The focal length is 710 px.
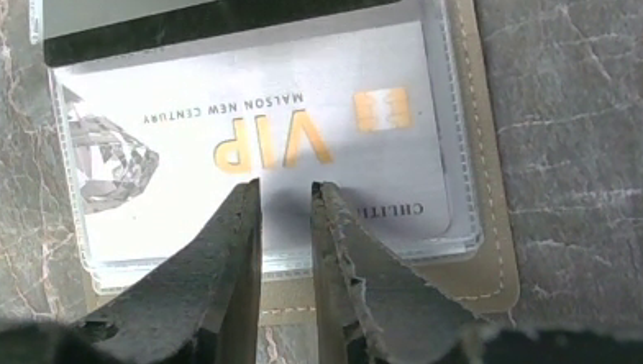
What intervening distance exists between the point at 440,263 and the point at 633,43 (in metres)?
0.059

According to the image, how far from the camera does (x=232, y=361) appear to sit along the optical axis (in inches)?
3.23

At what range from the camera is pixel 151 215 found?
16.5 centimetres

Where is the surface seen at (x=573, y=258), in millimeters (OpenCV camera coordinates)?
(51, 15, 149)

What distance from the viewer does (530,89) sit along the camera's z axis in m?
0.146

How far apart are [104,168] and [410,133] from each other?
7.3 centimetres

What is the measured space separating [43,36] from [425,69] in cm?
9.3

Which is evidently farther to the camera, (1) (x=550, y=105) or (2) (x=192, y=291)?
(1) (x=550, y=105)

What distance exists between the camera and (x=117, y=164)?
0.165 metres

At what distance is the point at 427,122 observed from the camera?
14.6 cm

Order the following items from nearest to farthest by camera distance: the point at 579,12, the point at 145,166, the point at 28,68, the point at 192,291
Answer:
the point at 192,291 → the point at 579,12 → the point at 145,166 → the point at 28,68

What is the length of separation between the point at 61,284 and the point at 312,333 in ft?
0.238

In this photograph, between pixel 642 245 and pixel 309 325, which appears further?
pixel 309 325

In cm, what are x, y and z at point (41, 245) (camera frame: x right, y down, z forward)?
(-7.7, 1.7, 19.4)

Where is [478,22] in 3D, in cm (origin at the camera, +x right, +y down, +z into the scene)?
(3.3, -3.4, 14.7)

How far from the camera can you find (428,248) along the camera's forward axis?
15.3 centimetres

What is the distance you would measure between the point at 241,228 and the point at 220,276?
20 mm

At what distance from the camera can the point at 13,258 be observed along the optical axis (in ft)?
0.648

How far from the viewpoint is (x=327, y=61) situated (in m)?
0.148

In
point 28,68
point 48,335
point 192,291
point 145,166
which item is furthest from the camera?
point 28,68

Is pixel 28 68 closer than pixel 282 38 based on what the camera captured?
No

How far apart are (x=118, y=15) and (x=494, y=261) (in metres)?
0.101

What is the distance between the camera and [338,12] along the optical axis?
0.480ft
